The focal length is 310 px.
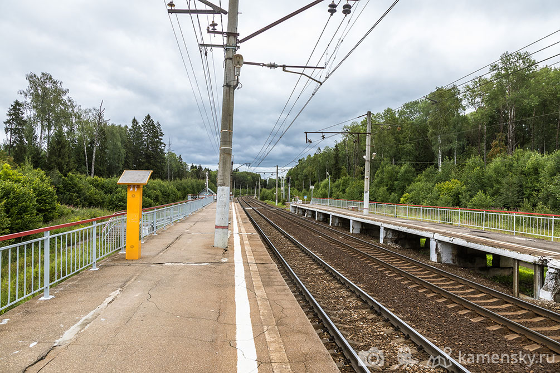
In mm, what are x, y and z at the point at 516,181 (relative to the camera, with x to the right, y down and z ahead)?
(18894, -422, 25125)

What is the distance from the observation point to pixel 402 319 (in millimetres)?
5230

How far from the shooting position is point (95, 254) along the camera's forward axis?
6688mm

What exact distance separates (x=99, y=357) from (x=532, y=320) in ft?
21.8

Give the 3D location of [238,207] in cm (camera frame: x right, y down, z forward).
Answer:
(-590, 307, 4506)

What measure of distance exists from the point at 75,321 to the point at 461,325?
574 centimetres

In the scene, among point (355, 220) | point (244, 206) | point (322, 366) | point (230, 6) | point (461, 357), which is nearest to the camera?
point (322, 366)

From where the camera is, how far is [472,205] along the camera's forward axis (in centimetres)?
2770

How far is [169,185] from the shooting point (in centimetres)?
5584

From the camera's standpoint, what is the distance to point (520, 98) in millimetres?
35000

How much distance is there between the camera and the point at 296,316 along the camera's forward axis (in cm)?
473

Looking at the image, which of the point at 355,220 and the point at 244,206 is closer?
the point at 355,220

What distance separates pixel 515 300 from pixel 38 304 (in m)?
8.41

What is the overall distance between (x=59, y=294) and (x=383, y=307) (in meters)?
5.35

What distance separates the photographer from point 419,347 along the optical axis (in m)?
4.24

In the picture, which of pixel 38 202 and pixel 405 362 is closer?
pixel 405 362

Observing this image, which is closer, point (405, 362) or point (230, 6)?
point (405, 362)

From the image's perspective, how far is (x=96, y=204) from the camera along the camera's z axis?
3188 cm

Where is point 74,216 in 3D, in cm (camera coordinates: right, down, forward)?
(-1531, 227, 2352)

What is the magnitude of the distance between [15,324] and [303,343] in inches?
140

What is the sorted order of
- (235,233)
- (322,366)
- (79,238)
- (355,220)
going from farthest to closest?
(355,220), (235,233), (79,238), (322,366)

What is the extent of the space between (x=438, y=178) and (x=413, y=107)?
2165 centimetres

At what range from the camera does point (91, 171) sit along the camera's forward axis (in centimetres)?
5306
